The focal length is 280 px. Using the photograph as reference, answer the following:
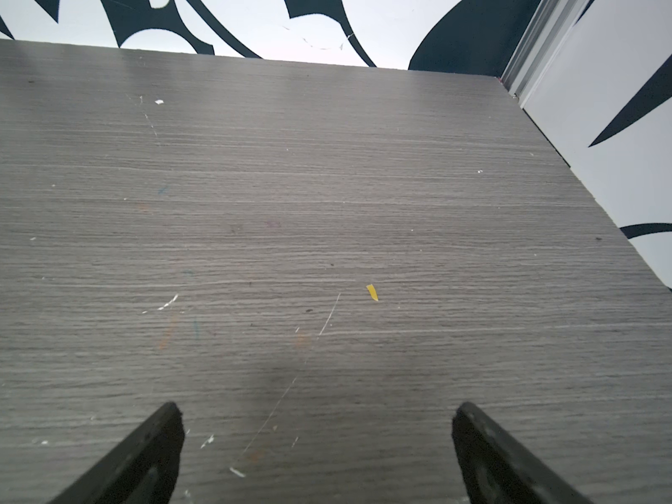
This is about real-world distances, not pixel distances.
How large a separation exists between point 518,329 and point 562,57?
37.8 centimetres

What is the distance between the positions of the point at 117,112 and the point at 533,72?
508mm

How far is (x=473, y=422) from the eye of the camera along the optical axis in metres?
0.087

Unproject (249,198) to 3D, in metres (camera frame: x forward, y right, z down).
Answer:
(0.213, -0.067, -0.038)

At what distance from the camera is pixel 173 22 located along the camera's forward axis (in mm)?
343

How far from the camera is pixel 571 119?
361mm

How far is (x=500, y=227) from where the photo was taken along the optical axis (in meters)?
0.231

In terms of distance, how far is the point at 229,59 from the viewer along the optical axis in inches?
13.53

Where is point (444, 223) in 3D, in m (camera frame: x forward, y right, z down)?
(0.225, 0.083, -0.020)

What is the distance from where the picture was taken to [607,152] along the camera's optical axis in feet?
1.057

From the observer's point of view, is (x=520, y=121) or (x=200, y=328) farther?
(x=520, y=121)

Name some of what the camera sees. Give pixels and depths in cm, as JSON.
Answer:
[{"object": "yellow scrap", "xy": [372, 291], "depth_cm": 18.0}]

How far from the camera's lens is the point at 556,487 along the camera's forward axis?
0.211 ft

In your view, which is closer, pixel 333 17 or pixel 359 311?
pixel 359 311

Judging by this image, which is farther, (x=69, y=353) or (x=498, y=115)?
(x=498, y=115)

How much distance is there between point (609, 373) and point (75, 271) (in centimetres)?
31.8

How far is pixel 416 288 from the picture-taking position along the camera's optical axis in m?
0.185

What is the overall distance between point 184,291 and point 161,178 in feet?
0.334
